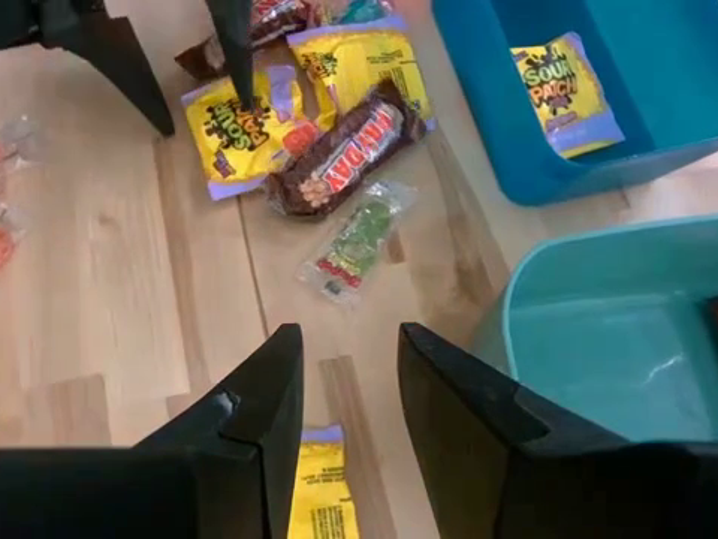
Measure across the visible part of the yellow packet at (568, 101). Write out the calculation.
Physical size ≈ 7.2 cm
Opposite edges: (544, 45), (591, 152)
Size in the image = √((591 − 544)² + (152 − 45)²) = 117 px
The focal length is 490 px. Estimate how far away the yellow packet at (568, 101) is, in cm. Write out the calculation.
Depth = focal length × physical size / size in the image = 490 × 7.2 / 117 = 30.2 cm
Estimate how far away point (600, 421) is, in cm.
25.4
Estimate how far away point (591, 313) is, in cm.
27.0
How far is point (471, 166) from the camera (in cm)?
29.9
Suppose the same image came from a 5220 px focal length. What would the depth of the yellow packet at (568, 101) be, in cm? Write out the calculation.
Depth = focal length × physical size / size in the image = 5220 × 7.2 / 117 = 321.2 cm
